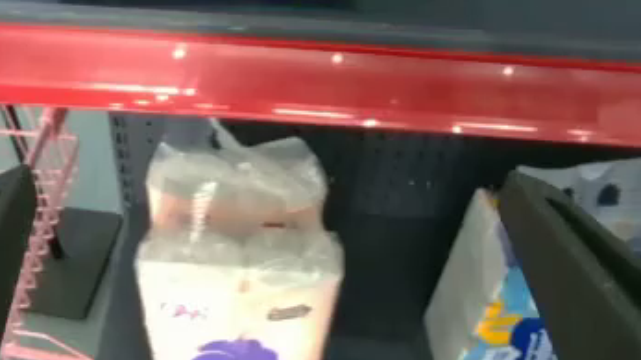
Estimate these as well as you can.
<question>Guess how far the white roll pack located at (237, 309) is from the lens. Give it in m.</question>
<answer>That's 0.475 meters.</answer>
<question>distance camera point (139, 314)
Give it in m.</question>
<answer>Somewhere near 0.638 meters.</answer>
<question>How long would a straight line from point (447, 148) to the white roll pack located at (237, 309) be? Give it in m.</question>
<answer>Around 0.360 meters.</answer>
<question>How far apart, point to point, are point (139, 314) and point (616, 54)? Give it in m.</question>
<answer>approx 0.505 meters</answer>
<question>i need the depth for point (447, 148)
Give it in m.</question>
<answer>Roughly 0.734 meters from the viewpoint.</answer>
